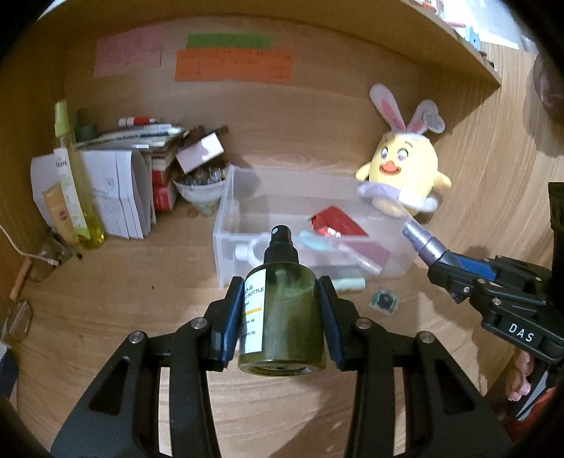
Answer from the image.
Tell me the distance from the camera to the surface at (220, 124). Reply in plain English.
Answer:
Approximately 35.2 cm.
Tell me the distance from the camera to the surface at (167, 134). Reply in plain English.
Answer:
Approximately 24.7 cm.
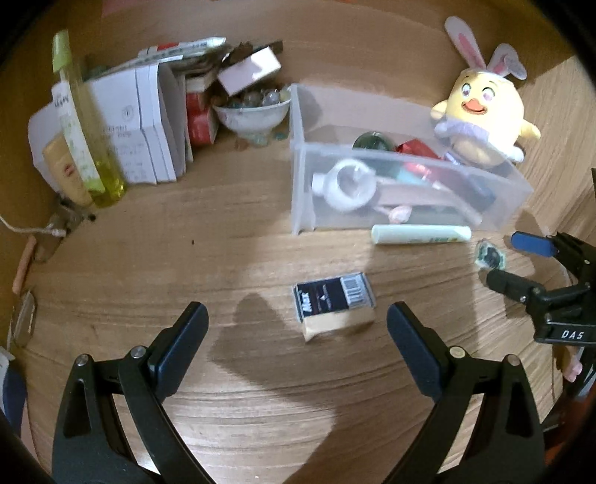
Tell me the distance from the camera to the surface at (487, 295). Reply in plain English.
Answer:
Approximately 14.7 cm.
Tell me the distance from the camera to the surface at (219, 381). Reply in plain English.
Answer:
Approximately 10.9 cm.
